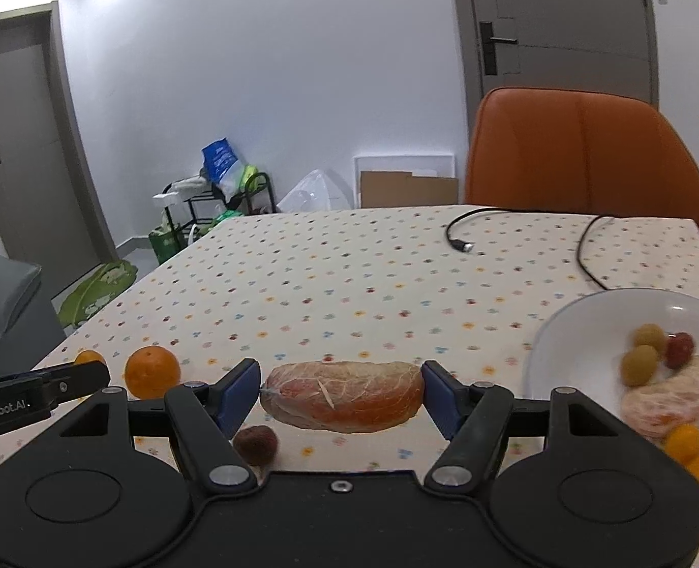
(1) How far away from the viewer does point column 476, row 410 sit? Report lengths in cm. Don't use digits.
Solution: Eight centimetres
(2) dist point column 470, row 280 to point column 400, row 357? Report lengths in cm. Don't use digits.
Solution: Eleven centimetres
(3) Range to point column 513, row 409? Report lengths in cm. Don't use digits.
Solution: Eight centimetres
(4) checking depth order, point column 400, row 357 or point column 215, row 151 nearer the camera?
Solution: Point column 400, row 357
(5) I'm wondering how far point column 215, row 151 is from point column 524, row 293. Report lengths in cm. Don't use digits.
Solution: One hundred seventy-six centimetres
